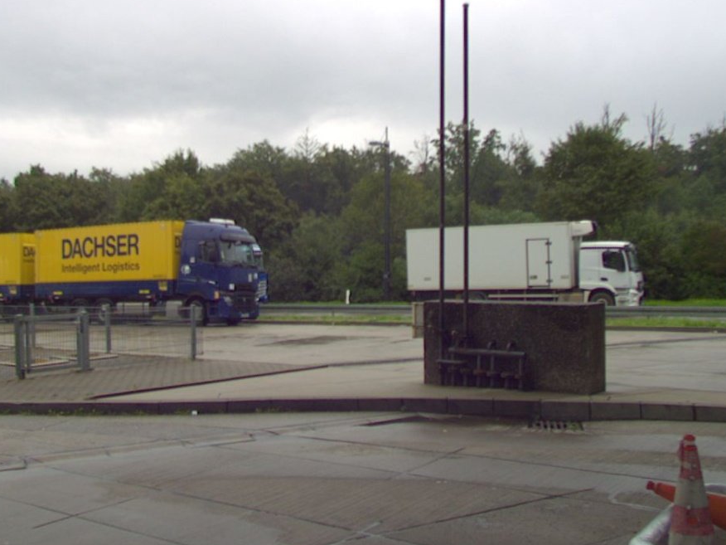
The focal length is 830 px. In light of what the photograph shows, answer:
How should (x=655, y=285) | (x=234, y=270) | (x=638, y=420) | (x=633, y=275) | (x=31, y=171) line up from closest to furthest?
(x=638, y=420) < (x=234, y=270) < (x=633, y=275) < (x=655, y=285) < (x=31, y=171)

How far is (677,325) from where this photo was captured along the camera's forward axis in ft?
84.6

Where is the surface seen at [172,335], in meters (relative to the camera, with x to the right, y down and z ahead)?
(-3.24, 1.04, 13.78)

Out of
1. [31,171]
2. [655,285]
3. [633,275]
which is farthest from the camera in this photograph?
[31,171]

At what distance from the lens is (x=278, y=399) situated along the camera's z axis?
375 inches

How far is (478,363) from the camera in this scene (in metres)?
10.6

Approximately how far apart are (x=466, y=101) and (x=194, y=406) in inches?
193

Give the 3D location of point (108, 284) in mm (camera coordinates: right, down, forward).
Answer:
(-10248, 477, 32281)

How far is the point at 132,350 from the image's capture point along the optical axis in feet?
50.1

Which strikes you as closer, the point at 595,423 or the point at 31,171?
the point at 595,423

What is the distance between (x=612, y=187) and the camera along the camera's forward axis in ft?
144

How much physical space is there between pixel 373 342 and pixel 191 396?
1270 cm

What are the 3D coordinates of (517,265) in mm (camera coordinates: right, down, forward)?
(6680, -290, 37457)

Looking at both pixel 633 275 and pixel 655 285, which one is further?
pixel 655 285

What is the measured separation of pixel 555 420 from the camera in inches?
369

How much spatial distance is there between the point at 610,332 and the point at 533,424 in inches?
69.2

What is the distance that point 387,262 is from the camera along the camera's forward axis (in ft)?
147

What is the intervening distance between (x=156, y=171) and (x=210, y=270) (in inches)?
1116

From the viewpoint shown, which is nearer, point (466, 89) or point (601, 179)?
point (466, 89)

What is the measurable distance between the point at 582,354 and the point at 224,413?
13.7ft

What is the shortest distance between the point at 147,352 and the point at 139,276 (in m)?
19.2

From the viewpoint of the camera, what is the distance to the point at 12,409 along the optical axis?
936 cm

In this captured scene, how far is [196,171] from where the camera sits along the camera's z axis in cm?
5639
